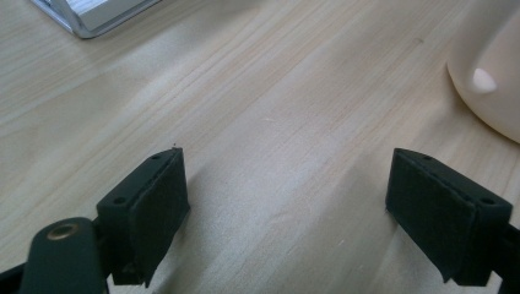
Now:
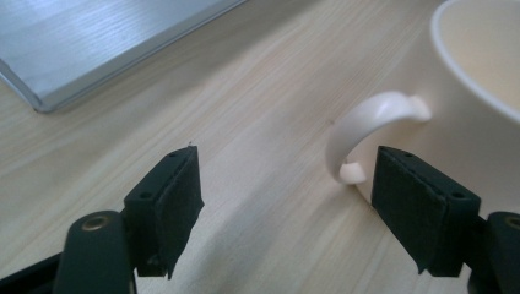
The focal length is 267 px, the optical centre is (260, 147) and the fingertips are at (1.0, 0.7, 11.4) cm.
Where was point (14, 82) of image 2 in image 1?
[57, 7]
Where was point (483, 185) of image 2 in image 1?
out of view
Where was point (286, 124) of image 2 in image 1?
[364, 44]
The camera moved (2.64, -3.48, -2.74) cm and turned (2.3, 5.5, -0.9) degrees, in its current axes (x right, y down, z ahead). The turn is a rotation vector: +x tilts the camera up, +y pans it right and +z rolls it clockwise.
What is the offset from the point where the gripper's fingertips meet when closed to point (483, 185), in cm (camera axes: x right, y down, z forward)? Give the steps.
Same point in image 1: out of view, so can't triangulate
Estimated depth ≈ 9.9 cm
Right of the camera = (x - centre x) · depth / focal length = (483 - 260) · 9.9 / 267 = 8.3 cm
Down from the camera = (y - centre y) · depth / focal length = (185 - 147) · 9.9 / 267 = 1.4 cm
From the fingertips = (right, down, depth) - fingertips = (8.3, 1.4, 9.9) - (1.0, 0.7, 11.4) = (7.3, 0.7, -1.5) cm
Would closing now pinch that exact spot? no
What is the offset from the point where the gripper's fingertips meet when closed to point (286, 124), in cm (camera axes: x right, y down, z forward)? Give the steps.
Same point in image 1: (364, 44)
Lens distortion: small
With the camera's turn undone = (364, 44) rotated by (-2.3, -5.5, 0.9) degrees = (336, 61)
Shift in y = 61 - 124 = -63 px
Pixels from centre = 61 - 147 = -86 px
Depth = (focal length · move down - pixels from centre · move ahead) / shift = (267 · (-3.48) - (-86) · (-2.74)) / (-63) = (-929.16 - 235.64) / (-63) = -1164.8 / (-63) = 18.5 cm
Right of the camera = (x - centre x) · depth / focal length = (286 - 260) · 18.5 / 267 = 1.8 cm
Down from the camera = (y - centre y) · depth / focal length = (124 - 147) · 18.5 / 267 = -1.6 cm
From the fingertips = (right, down, depth) - fingertips = (1.8, -1.6, 18.5) - (1.0, 0.7, 11.4) = (0.8, -2.3, 7.1) cm
Would closing now pinch that exact spot? no
